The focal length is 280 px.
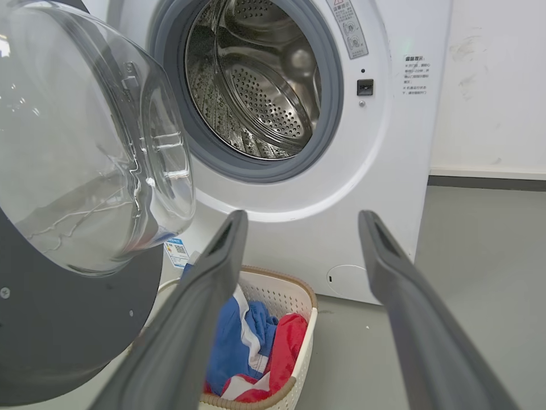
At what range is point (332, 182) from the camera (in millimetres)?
484

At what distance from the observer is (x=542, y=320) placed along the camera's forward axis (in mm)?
522

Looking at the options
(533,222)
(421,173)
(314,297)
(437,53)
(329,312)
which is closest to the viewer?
(437,53)

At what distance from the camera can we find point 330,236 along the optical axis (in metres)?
0.533

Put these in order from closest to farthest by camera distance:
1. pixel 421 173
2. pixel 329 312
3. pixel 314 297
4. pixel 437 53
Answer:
1. pixel 437 53
2. pixel 421 173
3. pixel 314 297
4. pixel 329 312

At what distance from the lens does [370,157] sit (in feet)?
1.394

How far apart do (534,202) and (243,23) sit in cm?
103.5

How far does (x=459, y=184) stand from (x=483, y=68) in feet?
1.261

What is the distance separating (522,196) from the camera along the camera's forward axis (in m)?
0.853

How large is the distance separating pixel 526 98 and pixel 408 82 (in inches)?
28.34

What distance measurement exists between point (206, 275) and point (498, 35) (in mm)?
1010

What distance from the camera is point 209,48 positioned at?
2.501ft

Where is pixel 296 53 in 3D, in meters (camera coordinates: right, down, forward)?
(0.062, -0.407, 0.744)

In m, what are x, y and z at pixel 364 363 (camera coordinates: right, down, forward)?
(0.178, 0.307, 0.532)

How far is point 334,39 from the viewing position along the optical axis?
367 mm

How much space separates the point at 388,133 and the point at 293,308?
1.269ft

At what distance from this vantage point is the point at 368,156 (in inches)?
16.98

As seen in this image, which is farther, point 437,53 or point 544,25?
point 544,25

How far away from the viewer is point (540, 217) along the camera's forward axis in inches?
29.96

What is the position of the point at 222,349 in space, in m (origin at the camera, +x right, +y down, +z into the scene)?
(-0.090, 0.258, 0.513)

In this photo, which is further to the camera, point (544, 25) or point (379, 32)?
point (544, 25)

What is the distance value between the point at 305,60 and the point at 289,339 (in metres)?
0.672

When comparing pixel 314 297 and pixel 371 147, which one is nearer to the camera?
pixel 371 147
